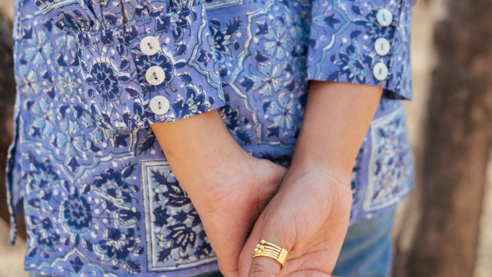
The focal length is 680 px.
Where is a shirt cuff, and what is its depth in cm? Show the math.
Pixel: (152, 69)
Opposite edges: (86, 82), (215, 61)
Span in pixels = sqrt((215 - 86)**2 + (82 - 61)**2) = 131 px
True span ~ 9.7 cm
Depth = focal length * true span / span in pixels = 680 * 9.7 / 131 = 50.4 cm
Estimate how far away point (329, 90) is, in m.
0.587
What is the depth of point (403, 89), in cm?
61.4
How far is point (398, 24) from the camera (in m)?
0.602
